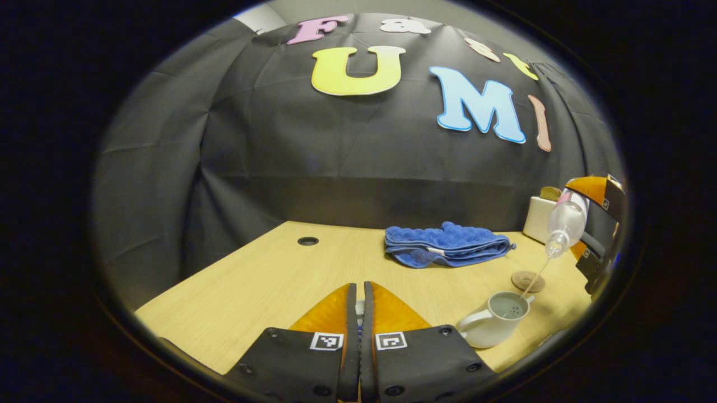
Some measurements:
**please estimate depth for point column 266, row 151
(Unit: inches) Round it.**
The camera is 21in from point column 266, row 151.

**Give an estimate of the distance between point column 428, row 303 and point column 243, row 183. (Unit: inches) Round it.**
approx 27in

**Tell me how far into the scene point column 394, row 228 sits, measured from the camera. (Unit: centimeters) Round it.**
46cm.

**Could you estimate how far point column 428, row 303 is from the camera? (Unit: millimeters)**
Roughly 233mm from the viewpoint.

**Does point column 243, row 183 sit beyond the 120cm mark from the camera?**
No

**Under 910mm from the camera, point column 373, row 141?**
Yes

